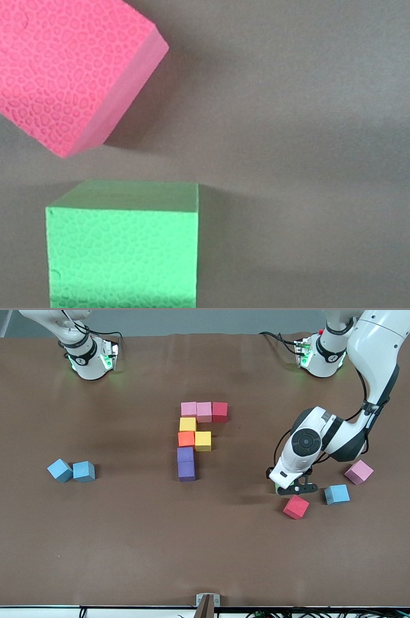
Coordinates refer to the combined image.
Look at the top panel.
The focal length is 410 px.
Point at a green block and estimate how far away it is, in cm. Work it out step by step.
Location: (124, 264)
Edge pixels: (48, 265), (197, 269)
Span in the image = sqrt((197 - 48)^2 + (269 - 265)^2) = 149 px
True span ≈ 5.9 cm
Distance from the camera = focal length * true span / span in the image = 410 * 5.9 / 149 = 16.2 cm
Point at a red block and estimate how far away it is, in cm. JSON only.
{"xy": [56, 42], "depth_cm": 14.7}
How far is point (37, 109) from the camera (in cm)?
15.3
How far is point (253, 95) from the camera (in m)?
0.201
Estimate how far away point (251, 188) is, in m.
0.210
